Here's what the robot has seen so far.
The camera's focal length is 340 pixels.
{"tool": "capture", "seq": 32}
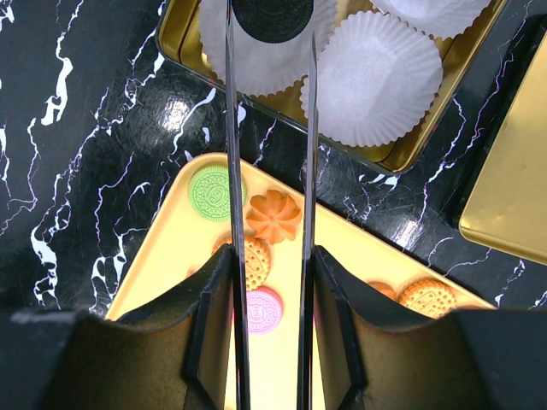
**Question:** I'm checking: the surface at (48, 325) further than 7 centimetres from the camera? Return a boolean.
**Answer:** false

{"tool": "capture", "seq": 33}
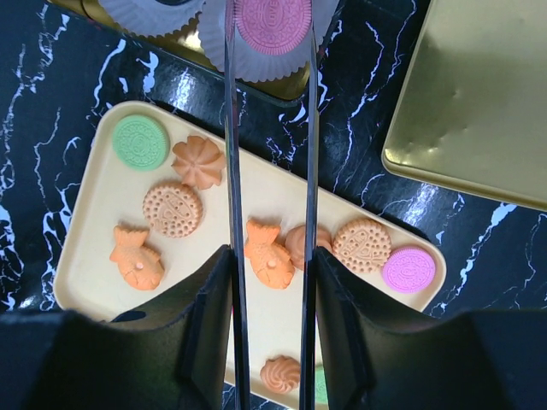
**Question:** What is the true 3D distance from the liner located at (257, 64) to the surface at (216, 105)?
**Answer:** 5.7 centimetres

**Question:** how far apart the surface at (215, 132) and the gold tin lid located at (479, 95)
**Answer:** 19.9 centimetres

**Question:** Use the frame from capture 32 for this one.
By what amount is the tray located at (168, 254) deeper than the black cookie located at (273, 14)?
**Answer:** 7.9 centimetres

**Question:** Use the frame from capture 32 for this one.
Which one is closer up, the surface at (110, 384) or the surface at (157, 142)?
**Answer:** the surface at (110, 384)

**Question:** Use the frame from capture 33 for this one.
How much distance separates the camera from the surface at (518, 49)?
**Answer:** 23.2 centimetres

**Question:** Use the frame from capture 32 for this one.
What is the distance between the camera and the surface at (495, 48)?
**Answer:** 23.6 centimetres

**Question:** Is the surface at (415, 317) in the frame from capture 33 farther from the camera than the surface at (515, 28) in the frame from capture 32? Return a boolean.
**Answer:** false

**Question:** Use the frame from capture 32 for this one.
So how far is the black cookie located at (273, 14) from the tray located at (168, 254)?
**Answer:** 19.1 centimetres

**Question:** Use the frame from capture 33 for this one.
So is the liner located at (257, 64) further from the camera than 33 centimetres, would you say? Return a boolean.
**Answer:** false

